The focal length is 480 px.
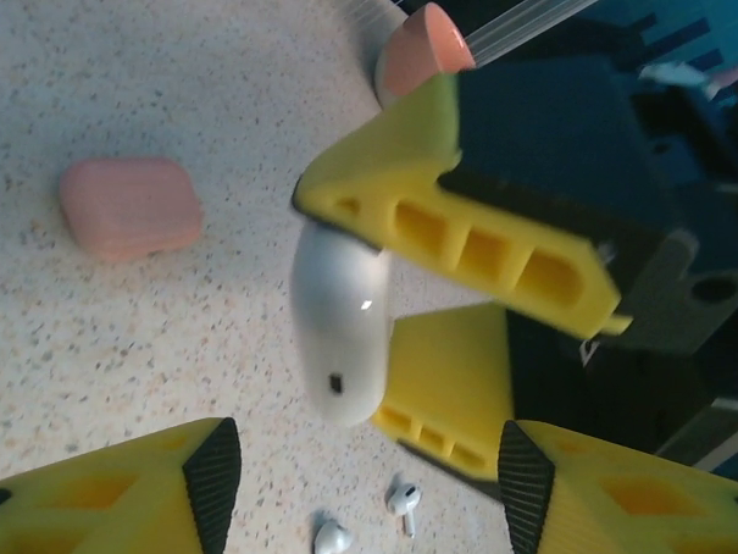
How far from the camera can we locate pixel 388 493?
12.15 inches

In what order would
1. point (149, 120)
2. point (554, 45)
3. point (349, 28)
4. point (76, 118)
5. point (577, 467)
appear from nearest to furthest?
point (577, 467)
point (76, 118)
point (149, 120)
point (349, 28)
point (554, 45)

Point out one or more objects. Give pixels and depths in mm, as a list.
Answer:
- white case (338, 332): 95 mm

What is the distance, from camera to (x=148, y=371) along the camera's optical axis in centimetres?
20.6

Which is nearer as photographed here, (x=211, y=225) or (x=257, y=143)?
(x=211, y=225)

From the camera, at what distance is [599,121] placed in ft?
0.26

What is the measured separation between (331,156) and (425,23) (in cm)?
37.4

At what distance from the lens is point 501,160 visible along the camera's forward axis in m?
0.07

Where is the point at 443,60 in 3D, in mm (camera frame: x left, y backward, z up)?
(-78, -493, 227)

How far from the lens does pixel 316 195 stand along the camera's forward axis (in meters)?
0.09

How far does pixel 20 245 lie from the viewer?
17.9 centimetres

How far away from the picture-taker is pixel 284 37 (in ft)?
1.21

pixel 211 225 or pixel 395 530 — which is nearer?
pixel 211 225

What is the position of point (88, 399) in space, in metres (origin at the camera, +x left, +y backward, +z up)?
(0.110, -0.183, -0.048)

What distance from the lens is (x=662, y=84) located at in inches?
4.11

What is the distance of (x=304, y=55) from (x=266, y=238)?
18.5 cm

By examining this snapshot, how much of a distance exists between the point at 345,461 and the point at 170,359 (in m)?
0.13

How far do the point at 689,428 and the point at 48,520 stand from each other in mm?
106
